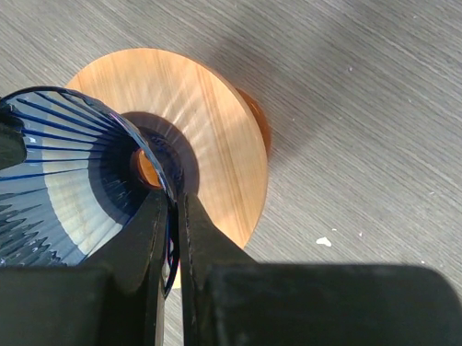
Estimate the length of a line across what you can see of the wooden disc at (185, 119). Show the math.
Actual span ≈ 9.6 cm
Edges: (114, 53), (265, 194)
Span in pixels = √((265 - 114)² + (194 - 53)²) = 207 px
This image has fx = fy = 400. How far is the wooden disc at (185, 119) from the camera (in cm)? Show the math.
Depth = focal length · actual span / span in pixels = 400 · 9.6 / 207 = 18.6 cm
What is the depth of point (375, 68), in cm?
27.3
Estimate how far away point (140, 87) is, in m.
0.187
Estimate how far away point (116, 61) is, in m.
0.190
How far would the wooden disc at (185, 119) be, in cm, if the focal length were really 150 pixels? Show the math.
Depth = focal length · actual span / span in pixels = 150 · 9.6 / 207 = 7.0 cm
